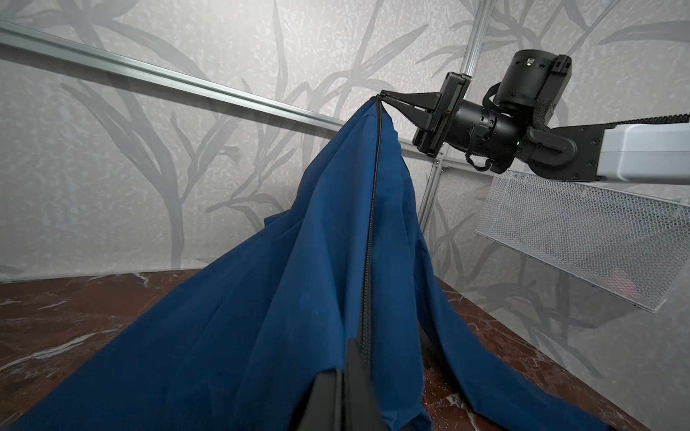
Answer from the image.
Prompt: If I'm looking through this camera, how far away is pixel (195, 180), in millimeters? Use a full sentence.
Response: The distance between the lens and pixel (195, 180) is 563 millimeters.

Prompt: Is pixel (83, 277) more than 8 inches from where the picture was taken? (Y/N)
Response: Y

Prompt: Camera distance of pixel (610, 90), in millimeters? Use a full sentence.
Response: The camera is separated from pixel (610, 90) by 554 millimeters.

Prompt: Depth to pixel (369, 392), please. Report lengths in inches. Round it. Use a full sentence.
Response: From where the picture was taken, pixel (369, 392) is about 3 inches away.

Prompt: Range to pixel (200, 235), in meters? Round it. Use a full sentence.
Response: Looking through the camera, pixel (200, 235) is about 0.60 meters away.

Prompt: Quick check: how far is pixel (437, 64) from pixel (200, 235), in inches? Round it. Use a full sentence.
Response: Going straight from pixel (437, 64) to pixel (200, 235) covers 34 inches.

